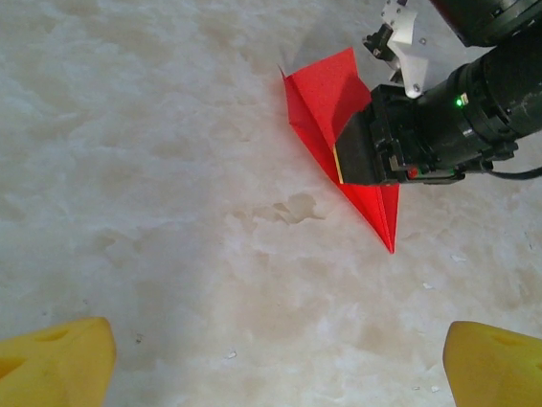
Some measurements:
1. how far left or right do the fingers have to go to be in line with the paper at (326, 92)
right 1.7 inches
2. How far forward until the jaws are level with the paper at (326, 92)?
11.5 inches
